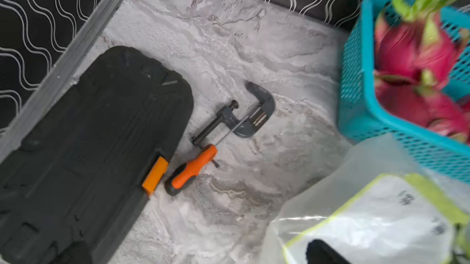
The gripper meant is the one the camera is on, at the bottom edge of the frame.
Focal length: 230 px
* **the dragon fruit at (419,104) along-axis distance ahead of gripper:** 237 mm
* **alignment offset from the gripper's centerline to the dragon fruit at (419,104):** Right 308 mm / down 31 mm
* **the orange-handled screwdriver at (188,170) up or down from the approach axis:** Down
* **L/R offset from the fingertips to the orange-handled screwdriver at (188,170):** Left 16 mm
